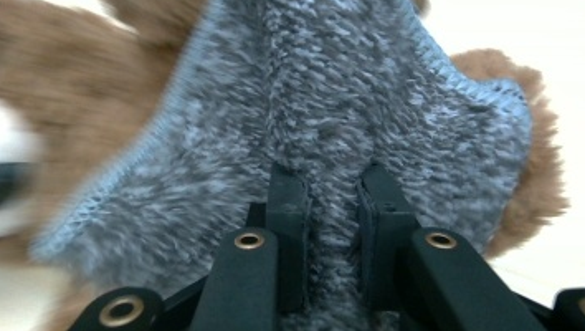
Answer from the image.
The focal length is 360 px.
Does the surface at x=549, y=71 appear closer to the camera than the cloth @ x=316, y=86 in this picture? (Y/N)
N
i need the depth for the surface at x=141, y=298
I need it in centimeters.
Approximately 6.1cm.
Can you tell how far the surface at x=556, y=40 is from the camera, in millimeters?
It's about 294mm away.
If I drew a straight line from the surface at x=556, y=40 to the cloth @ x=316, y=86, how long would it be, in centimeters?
~30.7cm
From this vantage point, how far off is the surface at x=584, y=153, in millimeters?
Around 251mm.
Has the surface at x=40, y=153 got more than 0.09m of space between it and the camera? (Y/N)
Y
